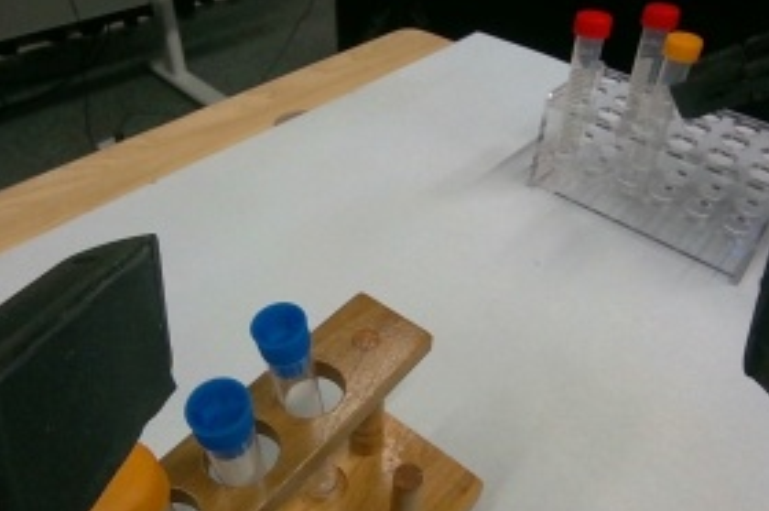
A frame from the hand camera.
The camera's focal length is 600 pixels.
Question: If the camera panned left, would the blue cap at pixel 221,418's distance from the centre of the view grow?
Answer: no

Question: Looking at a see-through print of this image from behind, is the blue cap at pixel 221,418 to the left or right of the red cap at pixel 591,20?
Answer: right

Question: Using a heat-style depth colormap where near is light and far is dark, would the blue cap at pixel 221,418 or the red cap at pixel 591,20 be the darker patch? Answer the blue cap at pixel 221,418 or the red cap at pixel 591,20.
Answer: the red cap

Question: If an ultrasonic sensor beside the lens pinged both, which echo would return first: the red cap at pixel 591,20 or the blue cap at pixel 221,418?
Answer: the blue cap

